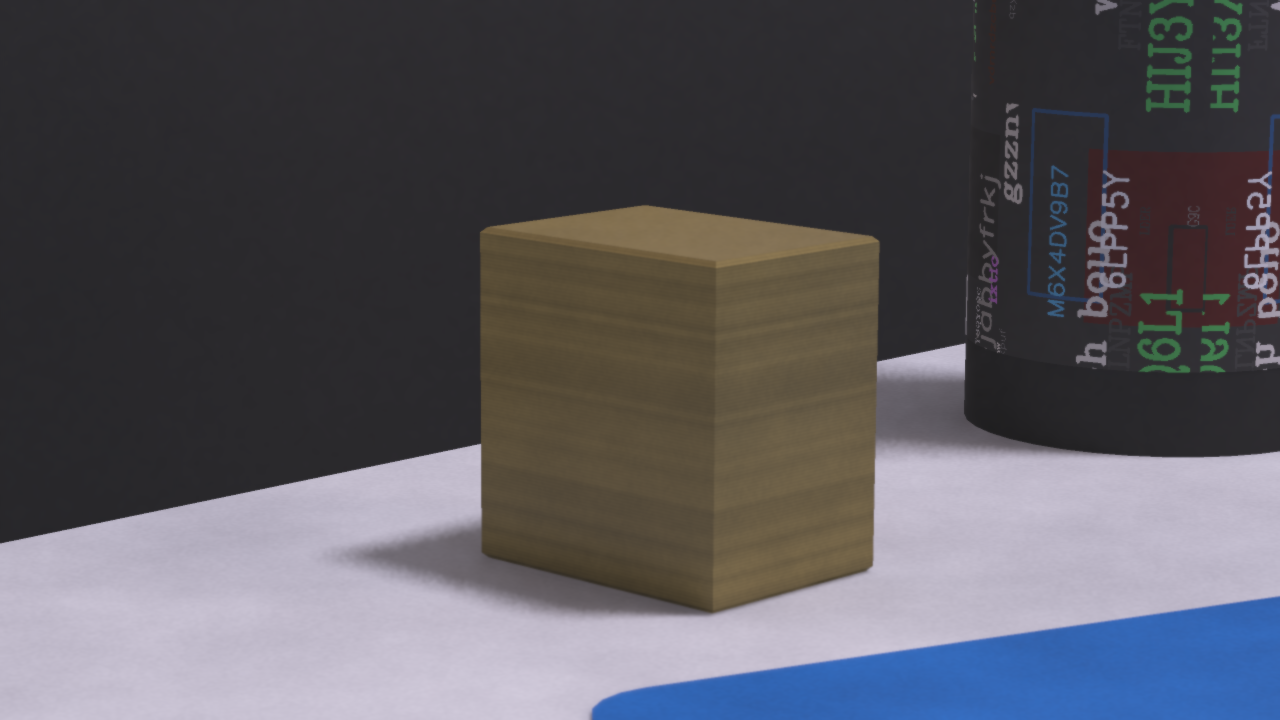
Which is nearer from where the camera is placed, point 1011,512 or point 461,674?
point 461,674

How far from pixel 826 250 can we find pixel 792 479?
0.033 m

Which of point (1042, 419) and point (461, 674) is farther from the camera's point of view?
point (1042, 419)

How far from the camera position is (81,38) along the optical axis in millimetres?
697

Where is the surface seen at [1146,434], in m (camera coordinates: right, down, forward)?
(0.088, 0.013, 0.554)

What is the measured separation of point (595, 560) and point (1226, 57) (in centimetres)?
15.4

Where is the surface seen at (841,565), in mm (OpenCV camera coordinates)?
(30, 30, 469)

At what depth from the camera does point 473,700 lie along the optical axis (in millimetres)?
409

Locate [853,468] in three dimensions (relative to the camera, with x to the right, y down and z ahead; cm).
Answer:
(3.1, 1.6, 46.9)

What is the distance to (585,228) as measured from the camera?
472mm

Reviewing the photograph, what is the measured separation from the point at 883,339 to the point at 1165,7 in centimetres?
38.1

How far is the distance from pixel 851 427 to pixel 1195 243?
0.107 meters

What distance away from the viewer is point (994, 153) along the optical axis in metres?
0.565

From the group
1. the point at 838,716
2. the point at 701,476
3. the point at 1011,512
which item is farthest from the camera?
the point at 1011,512

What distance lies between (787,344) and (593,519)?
3.9cm

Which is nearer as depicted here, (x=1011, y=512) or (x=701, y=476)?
(x=701, y=476)

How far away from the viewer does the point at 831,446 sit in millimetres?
464

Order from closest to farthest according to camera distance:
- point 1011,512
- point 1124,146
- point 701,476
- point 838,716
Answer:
point 838,716
point 701,476
point 1011,512
point 1124,146

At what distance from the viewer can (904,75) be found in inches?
35.74

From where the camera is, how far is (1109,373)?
0.554 metres

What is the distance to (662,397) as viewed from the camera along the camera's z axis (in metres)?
0.451

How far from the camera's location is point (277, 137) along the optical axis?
742 millimetres

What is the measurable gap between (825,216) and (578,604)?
17.54 inches
